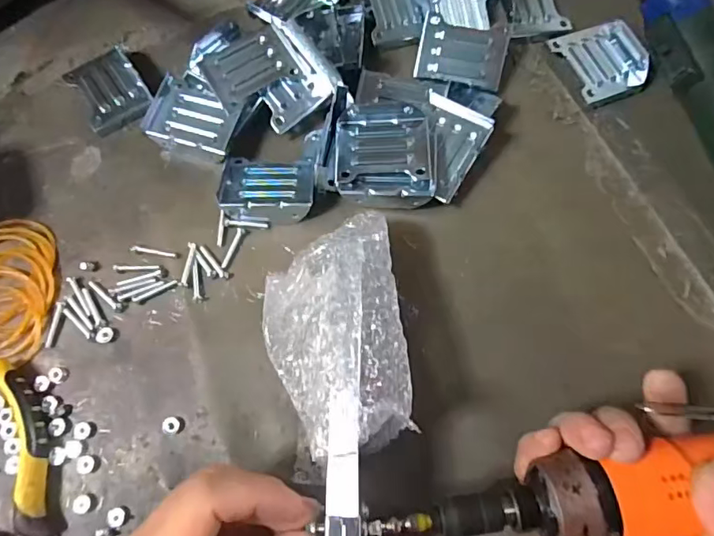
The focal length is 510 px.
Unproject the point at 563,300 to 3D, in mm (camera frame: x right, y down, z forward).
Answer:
(124, 19, 316)

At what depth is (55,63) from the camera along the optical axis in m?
0.354

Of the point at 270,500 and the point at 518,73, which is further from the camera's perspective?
the point at 518,73

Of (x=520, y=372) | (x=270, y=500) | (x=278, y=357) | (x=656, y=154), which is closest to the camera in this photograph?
(x=270, y=500)

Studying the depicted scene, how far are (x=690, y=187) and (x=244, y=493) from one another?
0.322m

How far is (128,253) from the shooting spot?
312mm

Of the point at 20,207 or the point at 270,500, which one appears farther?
the point at 20,207

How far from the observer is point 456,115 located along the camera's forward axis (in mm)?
323

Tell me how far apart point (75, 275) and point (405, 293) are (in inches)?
7.95

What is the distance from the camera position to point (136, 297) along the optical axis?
0.303m

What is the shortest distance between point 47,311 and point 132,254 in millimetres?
58

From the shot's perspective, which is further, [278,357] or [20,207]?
[20,207]

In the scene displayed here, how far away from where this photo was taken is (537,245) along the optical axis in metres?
0.322

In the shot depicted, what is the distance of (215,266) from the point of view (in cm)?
31.0

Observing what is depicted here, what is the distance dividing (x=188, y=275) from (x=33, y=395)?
0.105m

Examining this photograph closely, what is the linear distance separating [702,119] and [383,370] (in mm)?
271

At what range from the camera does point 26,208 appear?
31.9 centimetres

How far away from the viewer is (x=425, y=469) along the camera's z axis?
0.283m

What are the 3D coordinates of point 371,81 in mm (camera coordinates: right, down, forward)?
(10, -128, 343)

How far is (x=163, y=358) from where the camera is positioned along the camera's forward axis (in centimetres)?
29.6

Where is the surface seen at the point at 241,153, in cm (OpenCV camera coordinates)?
(-7.7, -7.7, 33.3)

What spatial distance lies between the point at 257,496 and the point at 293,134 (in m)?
0.228

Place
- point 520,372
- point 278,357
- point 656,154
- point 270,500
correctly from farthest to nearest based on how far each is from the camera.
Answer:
point 656,154
point 520,372
point 278,357
point 270,500
